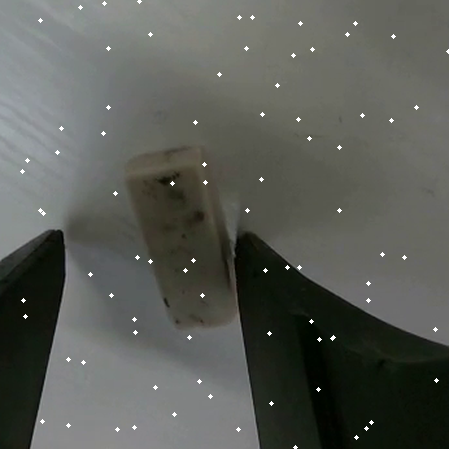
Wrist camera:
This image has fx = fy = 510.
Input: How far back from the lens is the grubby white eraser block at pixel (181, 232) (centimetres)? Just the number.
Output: 13.7
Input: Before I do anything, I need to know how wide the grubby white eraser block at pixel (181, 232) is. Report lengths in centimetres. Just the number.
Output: 2.4
